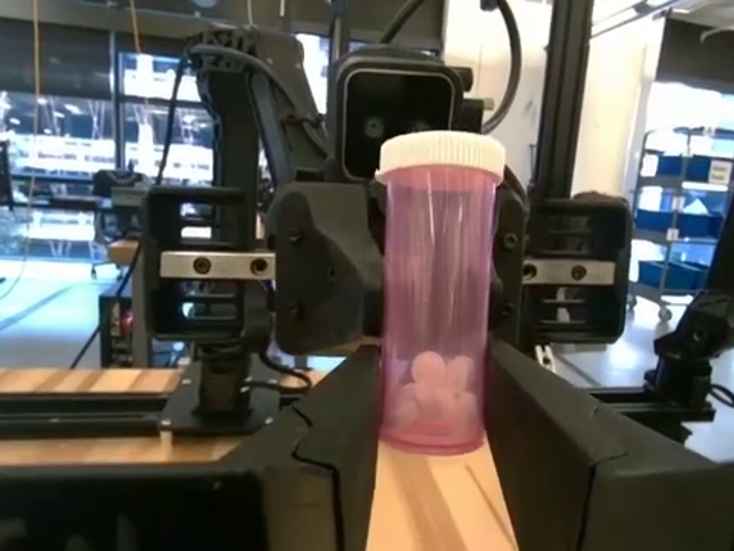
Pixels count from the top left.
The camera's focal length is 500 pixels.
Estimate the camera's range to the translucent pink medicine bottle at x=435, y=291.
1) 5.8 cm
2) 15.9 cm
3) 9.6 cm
3
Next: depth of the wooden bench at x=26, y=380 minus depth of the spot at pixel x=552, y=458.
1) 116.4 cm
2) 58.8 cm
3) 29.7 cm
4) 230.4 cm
2
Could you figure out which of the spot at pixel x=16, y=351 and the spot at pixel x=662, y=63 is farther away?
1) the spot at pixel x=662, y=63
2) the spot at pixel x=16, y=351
1
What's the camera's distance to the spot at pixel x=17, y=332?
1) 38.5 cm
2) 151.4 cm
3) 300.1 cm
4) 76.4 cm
3
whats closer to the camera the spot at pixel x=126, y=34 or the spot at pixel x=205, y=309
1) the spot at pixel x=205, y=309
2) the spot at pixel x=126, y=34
1
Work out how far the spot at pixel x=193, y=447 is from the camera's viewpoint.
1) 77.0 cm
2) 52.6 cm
2
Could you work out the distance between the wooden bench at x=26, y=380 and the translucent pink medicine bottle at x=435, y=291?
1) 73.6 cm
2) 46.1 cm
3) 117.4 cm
1
